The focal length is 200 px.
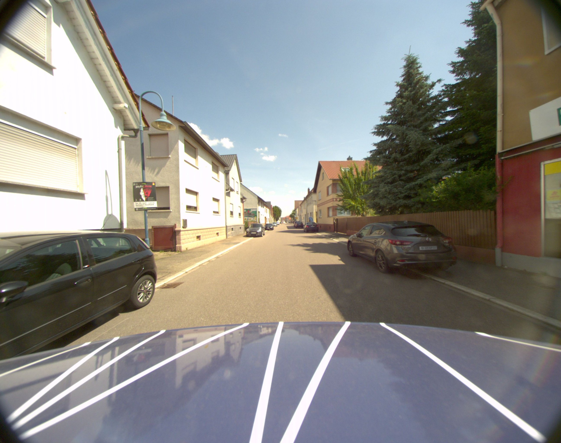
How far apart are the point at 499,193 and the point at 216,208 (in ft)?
52.4

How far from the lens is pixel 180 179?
10.6 metres

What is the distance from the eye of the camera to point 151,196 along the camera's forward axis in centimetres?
575

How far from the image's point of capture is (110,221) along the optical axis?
6.19m

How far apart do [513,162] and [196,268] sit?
33.3 feet

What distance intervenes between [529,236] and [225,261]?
9.63 m

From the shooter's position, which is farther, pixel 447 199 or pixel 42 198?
pixel 447 199

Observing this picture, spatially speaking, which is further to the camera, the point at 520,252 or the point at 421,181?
the point at 421,181

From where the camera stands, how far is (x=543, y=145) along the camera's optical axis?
14.6ft

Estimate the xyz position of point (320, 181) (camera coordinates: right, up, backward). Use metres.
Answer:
(6.08, 6.63, -30.90)

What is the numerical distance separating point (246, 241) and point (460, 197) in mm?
13876

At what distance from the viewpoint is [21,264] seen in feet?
7.20

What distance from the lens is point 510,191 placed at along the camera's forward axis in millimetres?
5320

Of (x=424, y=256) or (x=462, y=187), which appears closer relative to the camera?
(x=424, y=256)

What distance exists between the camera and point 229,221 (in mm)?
19727

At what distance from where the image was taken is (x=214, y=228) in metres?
15.3

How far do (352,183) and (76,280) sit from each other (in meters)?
16.9

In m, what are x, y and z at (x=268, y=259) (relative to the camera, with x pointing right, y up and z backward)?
(-0.60, -1.57, -8.74)

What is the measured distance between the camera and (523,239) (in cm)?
508

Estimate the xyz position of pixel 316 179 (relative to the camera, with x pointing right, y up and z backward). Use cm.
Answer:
(556, 706, -3167)

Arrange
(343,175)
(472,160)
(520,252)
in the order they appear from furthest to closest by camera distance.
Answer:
(343,175)
(472,160)
(520,252)

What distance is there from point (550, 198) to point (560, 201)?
0.57 feet

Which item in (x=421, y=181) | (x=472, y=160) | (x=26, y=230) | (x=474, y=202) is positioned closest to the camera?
(x=26, y=230)
